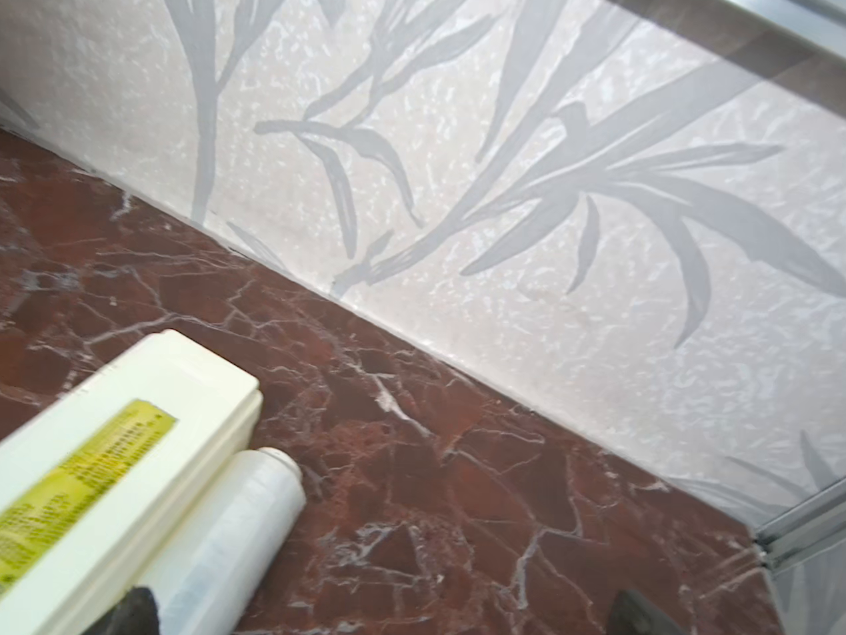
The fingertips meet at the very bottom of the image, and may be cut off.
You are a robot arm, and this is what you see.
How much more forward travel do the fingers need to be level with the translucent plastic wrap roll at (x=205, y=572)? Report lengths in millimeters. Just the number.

115

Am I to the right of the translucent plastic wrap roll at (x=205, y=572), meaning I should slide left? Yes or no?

Yes.

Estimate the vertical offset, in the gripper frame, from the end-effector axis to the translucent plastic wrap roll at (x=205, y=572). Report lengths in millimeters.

down by 132

